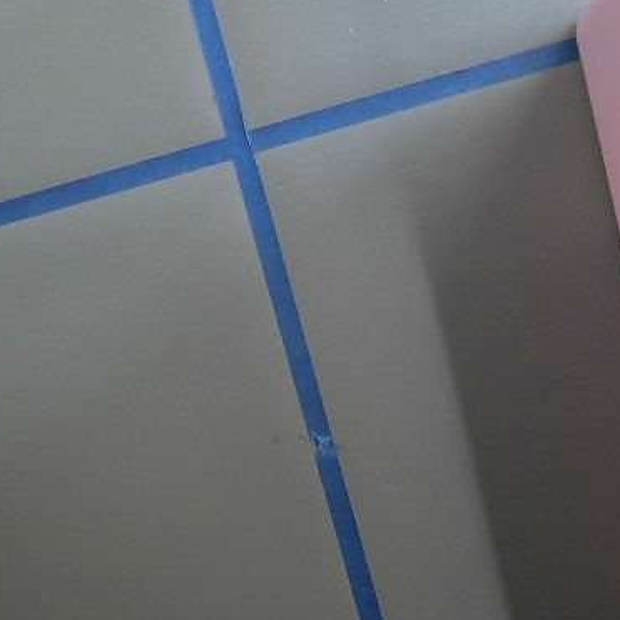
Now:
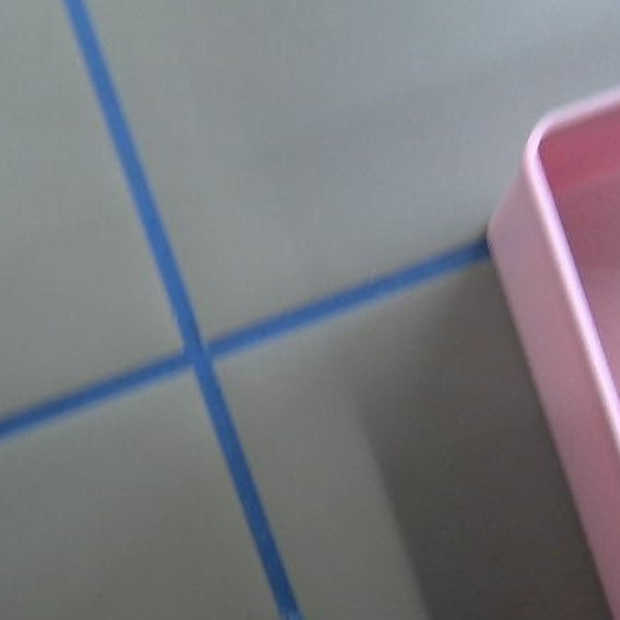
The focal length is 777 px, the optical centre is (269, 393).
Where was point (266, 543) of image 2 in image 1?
[300, 359]
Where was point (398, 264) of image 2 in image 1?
[473, 57]
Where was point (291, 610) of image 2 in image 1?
[321, 432]
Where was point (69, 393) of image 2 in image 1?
[92, 174]
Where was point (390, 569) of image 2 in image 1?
[432, 396]
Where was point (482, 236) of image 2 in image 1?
[569, 33]
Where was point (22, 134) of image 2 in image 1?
out of view
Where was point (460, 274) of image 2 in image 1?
[541, 75]
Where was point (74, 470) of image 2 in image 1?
[92, 261]
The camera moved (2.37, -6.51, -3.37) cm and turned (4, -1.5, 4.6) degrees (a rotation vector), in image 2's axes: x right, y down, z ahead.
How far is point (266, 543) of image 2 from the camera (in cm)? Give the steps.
Match in image 1: (300, 359)
Lens distortion: small
With the camera's turn undone = (300, 359) rotated by (-4, 1.5, -4.6) degrees = (320, 410)
Disparity in y = 410 - 543 = -133 px
Pixels from centre = 410 - 393 = 17 px
Depth = (focal length * move down - pixels from centre * move ahead) / disparity = (777 * (-6.51) - 17 * (-3.37)) / (-133) = (-5058.27 - (-57.29)) / (-133) = -5000.98 / (-133) = 37.6 cm
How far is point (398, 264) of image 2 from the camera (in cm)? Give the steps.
Match in image 1: (473, 57)
Lens distortion: small
With the camera's turn undone = (473, 57) rotated by (-4, 1.5, -4.6) degrees = (464, 102)
Disparity in y = 102 - 264 = -162 px
Pixels from centre = 102 - 393 = -291 px
Depth = (focal length * move down - pixels from centre * move ahead) / disparity = (777 * (-6.51) - (-291) * (-3.37)) / (-162) = (-5058.27 - 980.67) / (-162) = -6038.94 / (-162) = 37.3 cm
